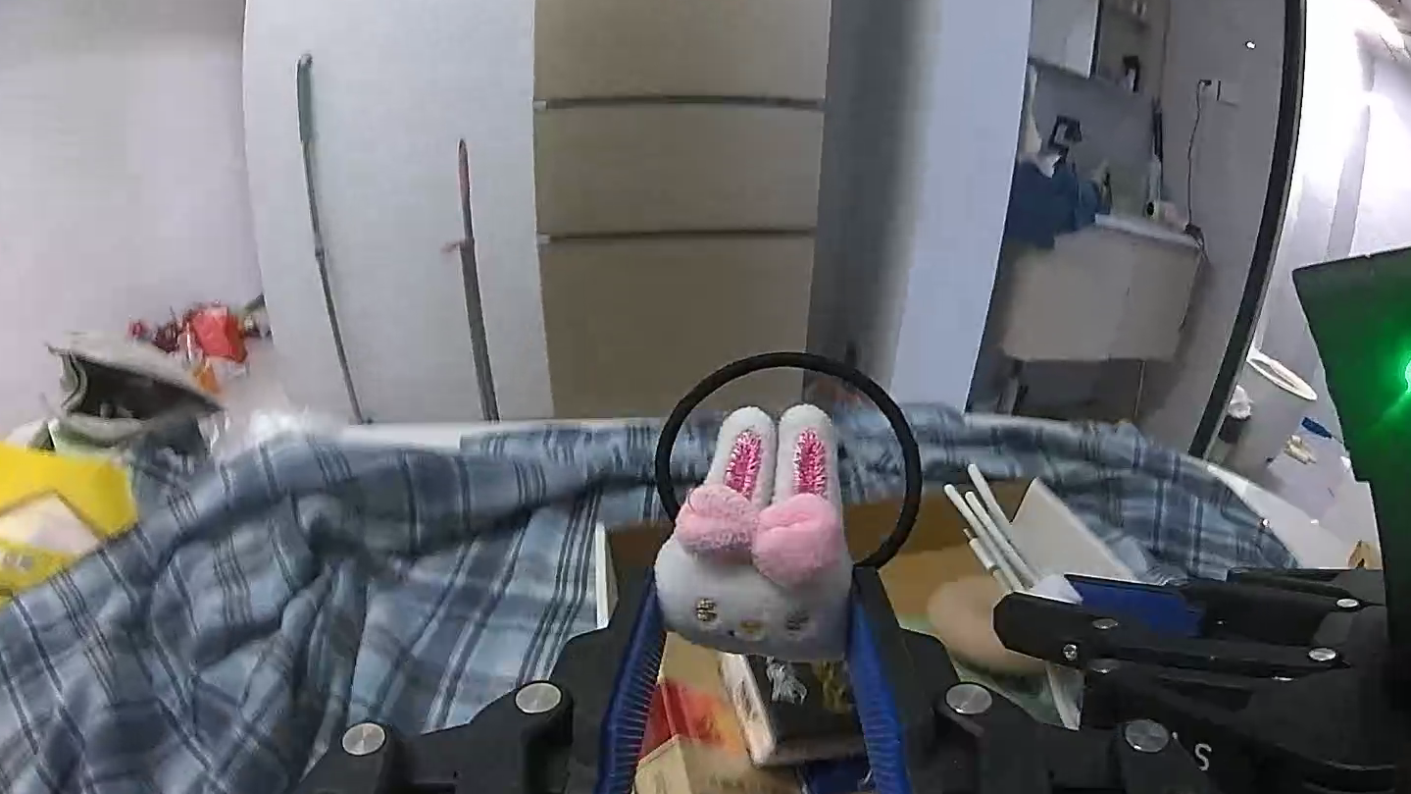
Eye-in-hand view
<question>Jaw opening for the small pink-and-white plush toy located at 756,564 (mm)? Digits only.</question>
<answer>31</answer>
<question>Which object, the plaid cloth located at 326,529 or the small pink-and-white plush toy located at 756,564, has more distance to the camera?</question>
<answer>plaid cloth</answer>
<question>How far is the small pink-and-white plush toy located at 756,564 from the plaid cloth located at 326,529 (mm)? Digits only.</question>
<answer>256</answer>
